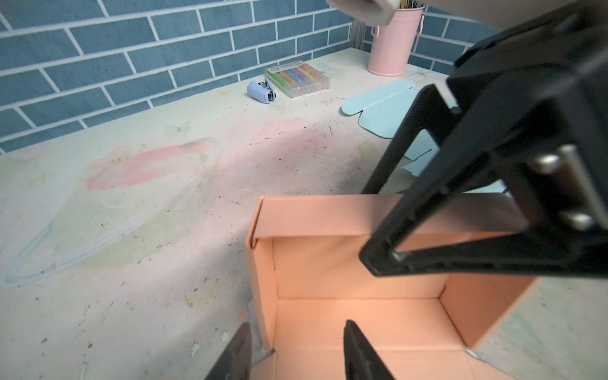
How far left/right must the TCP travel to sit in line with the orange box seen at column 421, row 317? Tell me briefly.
Around 4.1 inches to the right.
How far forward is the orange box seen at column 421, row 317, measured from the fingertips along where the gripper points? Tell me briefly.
2.1 inches forward.
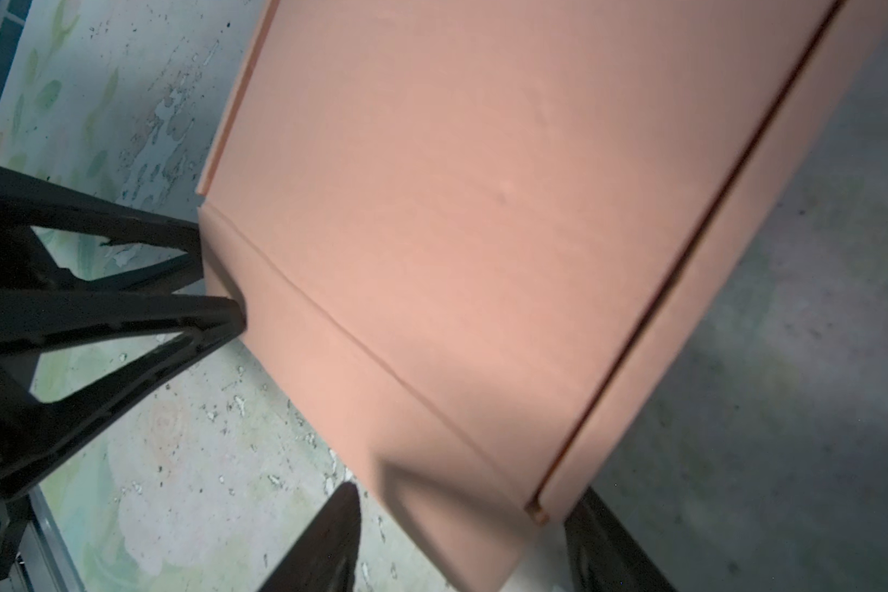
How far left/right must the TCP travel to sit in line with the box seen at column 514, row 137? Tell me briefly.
Around 0.5 inches to the right.
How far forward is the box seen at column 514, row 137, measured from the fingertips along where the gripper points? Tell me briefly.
0.9 inches forward.
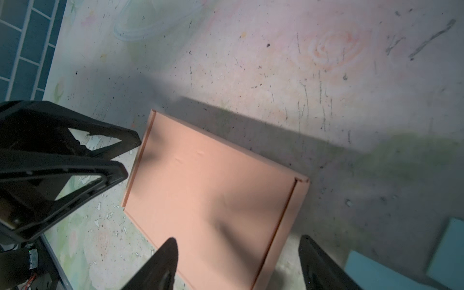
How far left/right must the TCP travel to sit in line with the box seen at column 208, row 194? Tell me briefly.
Around 0.7 inches to the left.
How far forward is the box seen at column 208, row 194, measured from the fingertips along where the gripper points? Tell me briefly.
1.3 inches forward.
